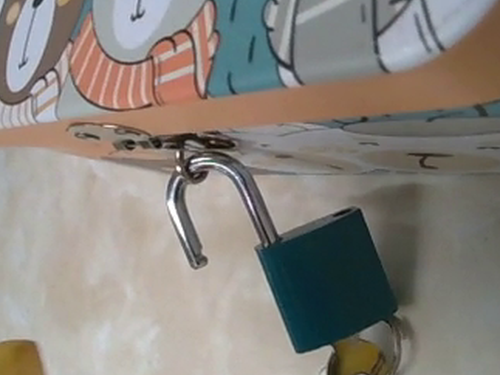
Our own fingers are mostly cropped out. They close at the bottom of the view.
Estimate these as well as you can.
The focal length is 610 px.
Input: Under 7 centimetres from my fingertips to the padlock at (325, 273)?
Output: yes
